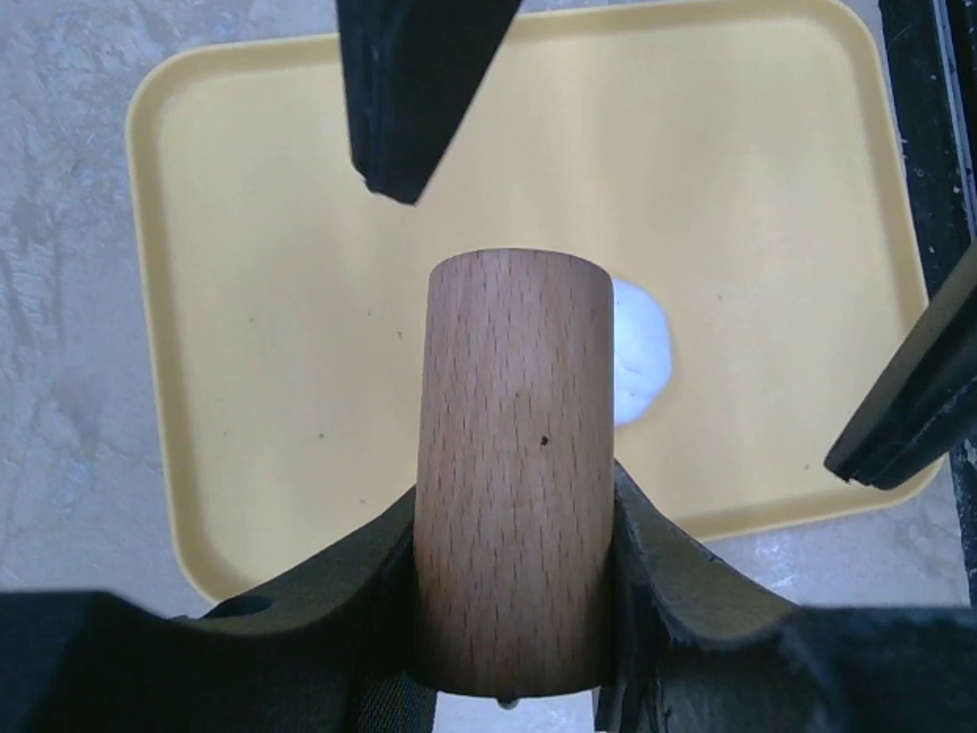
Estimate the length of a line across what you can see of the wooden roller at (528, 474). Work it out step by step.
Actual size ≈ 2.8 cm
Endpoints: (419, 473), (612, 475)
Size in the image = √((612 - 419)² + (475 - 473)²) = 193 px
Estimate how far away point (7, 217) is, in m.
0.26
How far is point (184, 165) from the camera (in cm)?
26.9
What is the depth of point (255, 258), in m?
0.27
